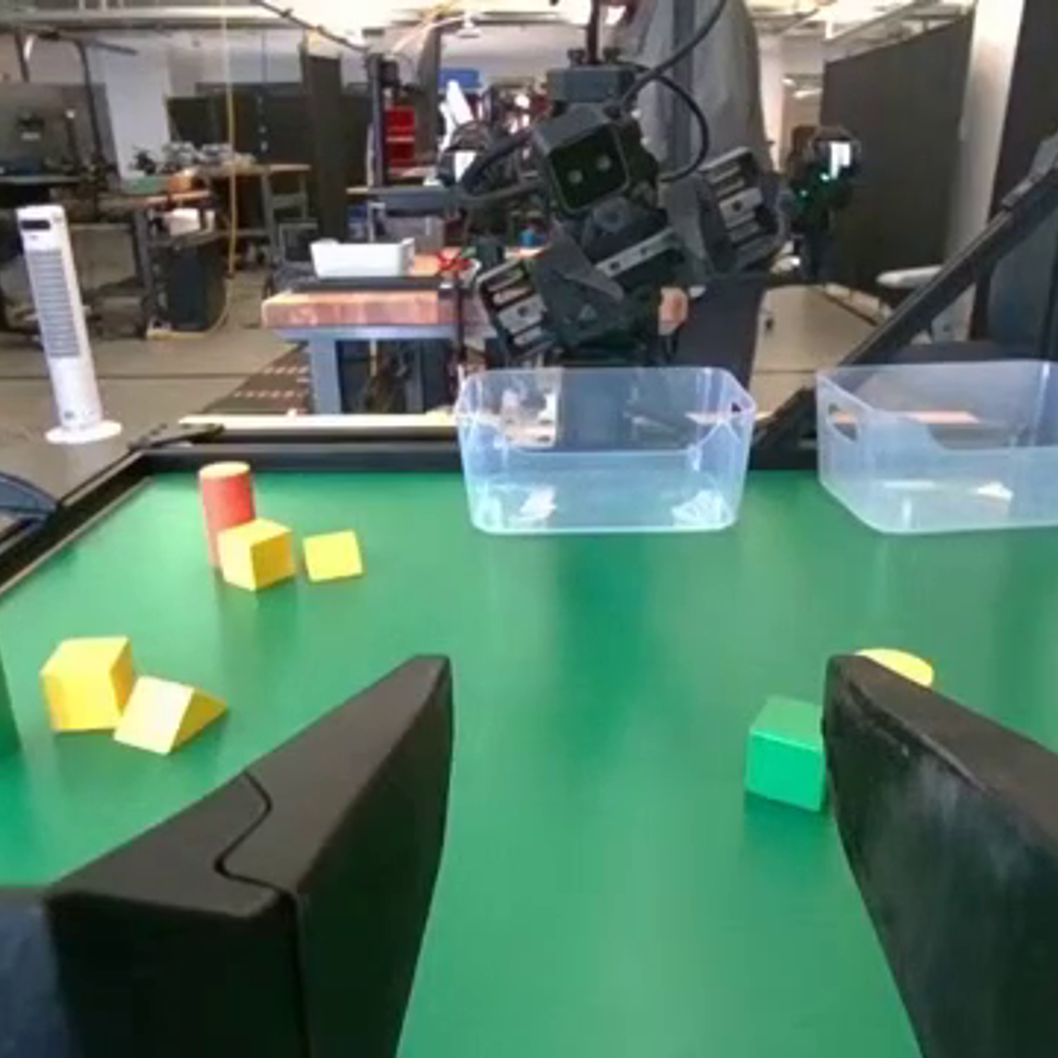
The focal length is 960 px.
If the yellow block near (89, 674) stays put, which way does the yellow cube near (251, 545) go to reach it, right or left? left
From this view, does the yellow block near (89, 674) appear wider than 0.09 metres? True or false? false
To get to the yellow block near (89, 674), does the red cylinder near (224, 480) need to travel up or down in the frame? down
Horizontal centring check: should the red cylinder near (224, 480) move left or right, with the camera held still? right
